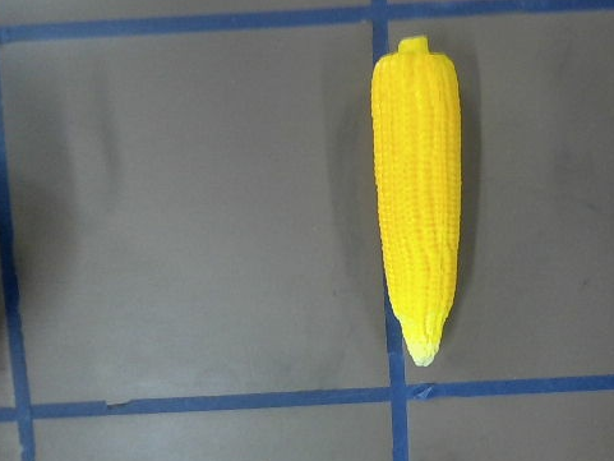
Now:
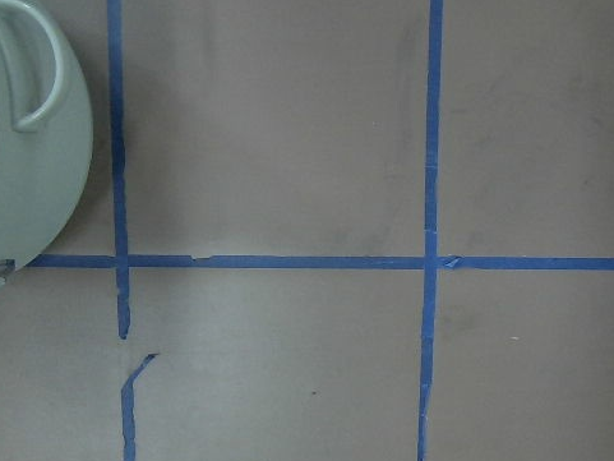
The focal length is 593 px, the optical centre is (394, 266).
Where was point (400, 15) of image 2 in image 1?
[338, 97]
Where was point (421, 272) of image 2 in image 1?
[387, 405]
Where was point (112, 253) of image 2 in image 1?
[12, 404]
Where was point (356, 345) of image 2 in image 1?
out of view
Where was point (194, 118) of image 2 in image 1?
[98, 237]
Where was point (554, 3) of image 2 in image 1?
[529, 67]
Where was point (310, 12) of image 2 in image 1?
[229, 101]
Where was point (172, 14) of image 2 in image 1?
[65, 116]
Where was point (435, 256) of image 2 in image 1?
[404, 384]
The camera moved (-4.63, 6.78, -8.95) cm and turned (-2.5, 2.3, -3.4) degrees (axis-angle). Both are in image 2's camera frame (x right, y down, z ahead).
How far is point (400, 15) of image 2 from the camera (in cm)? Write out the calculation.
Match in image 1: (338, 97)
Lens distortion: small
With the camera's turn undone = (338, 97) rotated by (2.5, -2.3, 3.4) degrees = (324, 64)
Disparity in x = 324 − 400 = -76 px
Pixels from centre = 324 − 394 = -70 px
Depth = (focal length × move right − pixels from centre × move ahead) / disparity = (593 × (-4.63) − (-70) × (-8.95)) / (-76) = (-2745.59 − 626.5) / (-76) = -3372.09 / (-76) = 44.4 cm
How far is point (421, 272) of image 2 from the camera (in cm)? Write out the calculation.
Match in image 1: (387, 405)
Lens distortion: small
With the camera's turn undone = (387, 405) rotated by (2.5, -2.3, 3.4) degrees = (356, 377)
Disparity in y = 377 − 272 = 105 px
Pixels from centre = 377 − 266 = 111 px
Depth = (focal length × move down − pixels from centre × move ahead) / disparity = (593 × 6.78 − 111 × (-8.95)) / 105 = (4020.54 − (-993.45)) / 105 = 5013.99 / 105 = 47.8 cm
